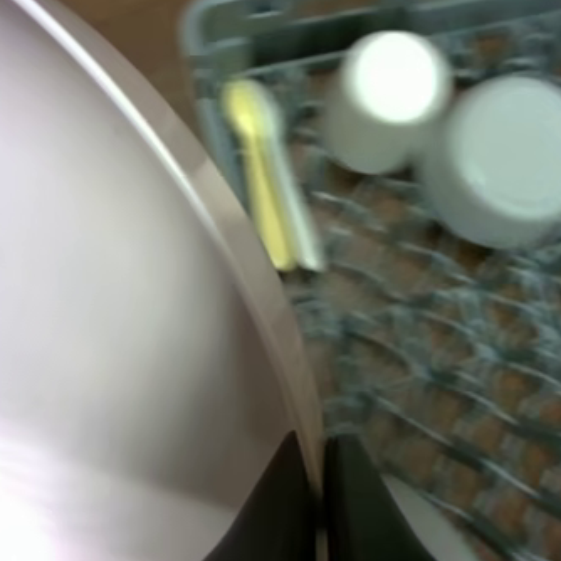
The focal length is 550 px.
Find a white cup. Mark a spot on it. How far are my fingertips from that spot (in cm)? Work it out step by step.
Where the fingertips would meet: pixel (318, 461), depth ≈ 9.5 cm
White cup: pixel (513, 165), depth ≈ 34.0 cm
Forward = object depth − fingertip depth = 34.0 − 9.5 = 24.5 cm
Right of the fingertips ≈ 12.1 cm
Down from the fingertips ≈ -9.5 cm
Straight-line distance = √(forward² + right² + down²) = √(24.5² + 12.1² + (-9.5)²) = 28.9 cm
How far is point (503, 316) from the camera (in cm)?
40.9
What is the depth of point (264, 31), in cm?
37.9
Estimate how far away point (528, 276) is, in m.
0.415
